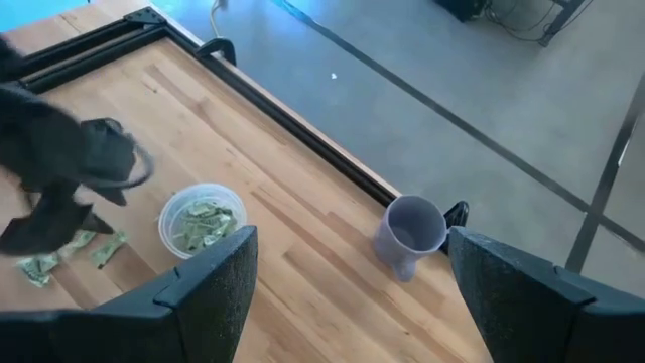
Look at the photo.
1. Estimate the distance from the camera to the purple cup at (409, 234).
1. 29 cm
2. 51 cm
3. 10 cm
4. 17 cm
2
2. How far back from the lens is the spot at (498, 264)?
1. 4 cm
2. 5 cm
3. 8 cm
3
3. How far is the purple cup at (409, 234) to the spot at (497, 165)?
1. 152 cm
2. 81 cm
1
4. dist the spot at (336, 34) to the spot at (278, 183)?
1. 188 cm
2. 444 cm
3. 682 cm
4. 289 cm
1
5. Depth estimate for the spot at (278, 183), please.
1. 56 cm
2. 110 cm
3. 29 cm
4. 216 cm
1
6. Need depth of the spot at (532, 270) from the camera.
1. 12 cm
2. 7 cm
2
